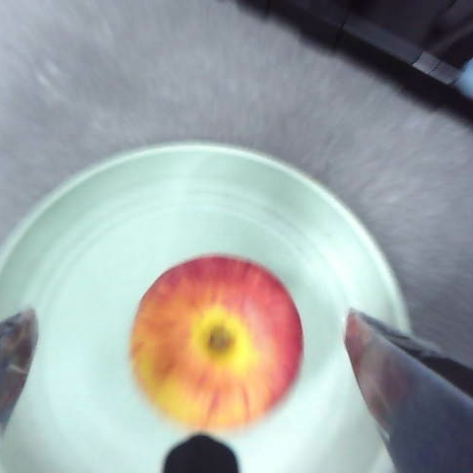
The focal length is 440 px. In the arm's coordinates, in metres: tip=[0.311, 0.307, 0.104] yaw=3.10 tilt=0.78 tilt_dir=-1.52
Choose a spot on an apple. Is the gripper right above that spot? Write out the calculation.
Apple: at (216, 340)
Going straight down, the gripper lands at: (199, 335)
Offset right in the picture ≈ 0.006 m
Offset up in the picture ≈ -0.002 m
Picture right, in the arm's axes = (cos(yaw), sin(yaw)) = (cos(3.10), sin(3.10)) = (-0.999, 0.042)
Picture up, in the arm's axes = (-sin(yaw), cos(yaw)) = (-0.042, -0.999)
Move = offset right × picture right + offset up × picture up = 0.006 × (-0.999, 0.042) + (-0.002) × (-0.042, -0.999) = (-0.006, 0.002) m
Target = tip + move = (0.311, 0.307) + (-0.006, 0.002) = (0.305, 0.309) m
Distance to move = √((-0.006)² + 0.002²) = 0.006 m
Lined up (within 0.02 m)? 0.006 < 0.02, so yes
